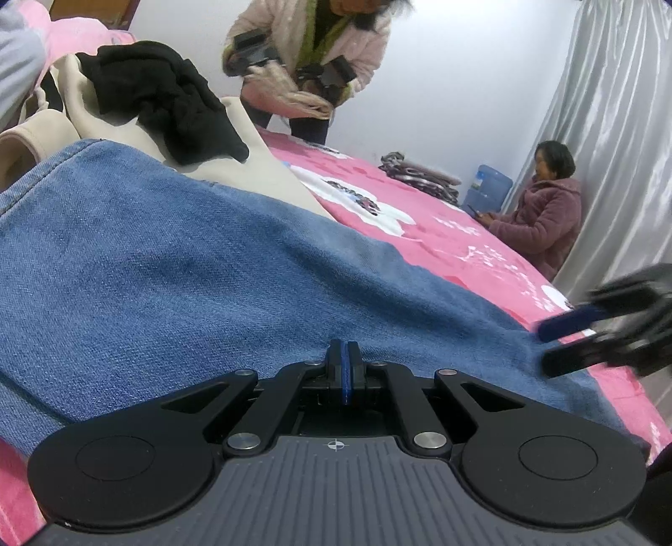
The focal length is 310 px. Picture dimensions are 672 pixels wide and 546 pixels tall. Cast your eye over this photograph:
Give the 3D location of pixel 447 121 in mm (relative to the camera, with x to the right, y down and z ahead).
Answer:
(645, -915, 1606)

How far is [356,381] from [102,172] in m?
0.141

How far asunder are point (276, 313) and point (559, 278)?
1.686m

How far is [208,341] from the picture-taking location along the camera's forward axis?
113mm

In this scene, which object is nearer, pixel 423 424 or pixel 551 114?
pixel 423 424

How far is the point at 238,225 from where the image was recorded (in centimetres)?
14.9

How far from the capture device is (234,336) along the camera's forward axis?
12.1 centimetres

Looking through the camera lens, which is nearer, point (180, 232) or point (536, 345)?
point (180, 232)

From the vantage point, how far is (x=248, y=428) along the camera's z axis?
63 millimetres

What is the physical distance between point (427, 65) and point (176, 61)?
1.718 meters

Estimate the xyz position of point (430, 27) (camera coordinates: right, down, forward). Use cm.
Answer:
(53.6, -144.0, 133.4)

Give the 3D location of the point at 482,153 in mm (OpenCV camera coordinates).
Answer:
(896, -770, 1689)

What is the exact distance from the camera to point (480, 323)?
0.211 metres

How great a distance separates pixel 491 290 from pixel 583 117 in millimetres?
1771

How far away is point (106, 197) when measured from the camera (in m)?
0.106

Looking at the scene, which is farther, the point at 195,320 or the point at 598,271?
the point at 598,271

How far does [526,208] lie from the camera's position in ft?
3.968

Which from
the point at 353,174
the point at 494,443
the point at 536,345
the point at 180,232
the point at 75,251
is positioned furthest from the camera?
the point at 353,174

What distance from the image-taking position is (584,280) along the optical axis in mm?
1215

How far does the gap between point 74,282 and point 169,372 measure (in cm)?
4.8

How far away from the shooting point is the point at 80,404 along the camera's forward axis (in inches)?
2.80

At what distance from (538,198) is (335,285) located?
139.1 cm

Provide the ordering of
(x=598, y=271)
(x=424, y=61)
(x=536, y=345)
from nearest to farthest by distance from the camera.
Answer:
1. (x=536, y=345)
2. (x=598, y=271)
3. (x=424, y=61)
